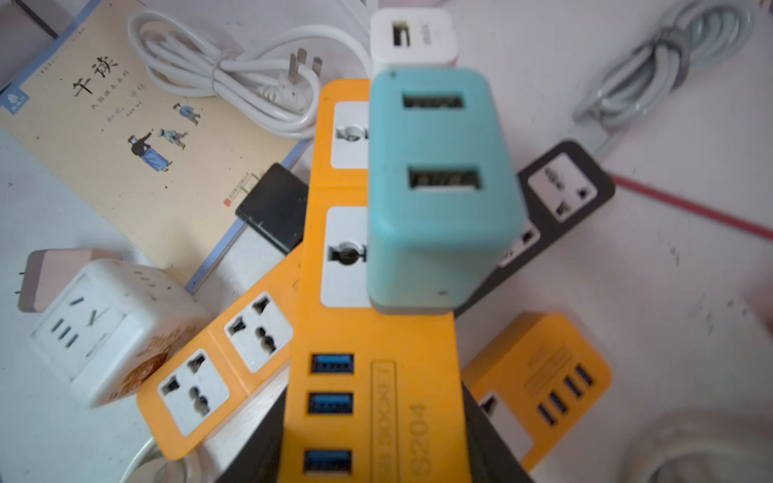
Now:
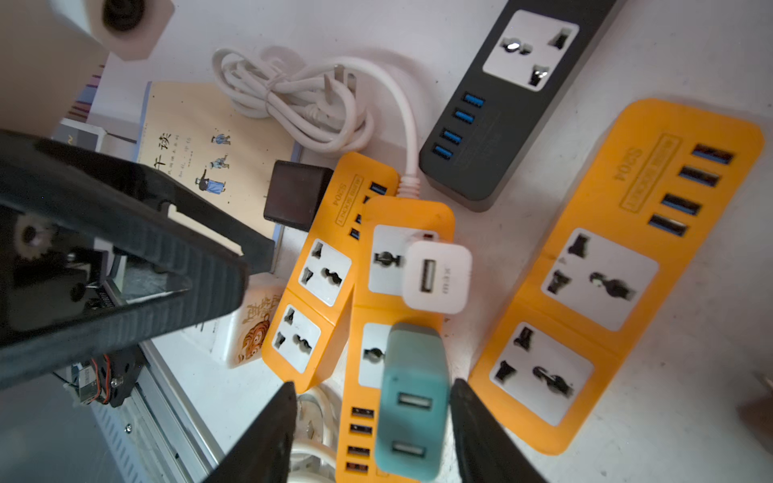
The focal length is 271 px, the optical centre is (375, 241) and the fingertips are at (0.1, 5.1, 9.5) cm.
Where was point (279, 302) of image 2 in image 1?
[189, 339]
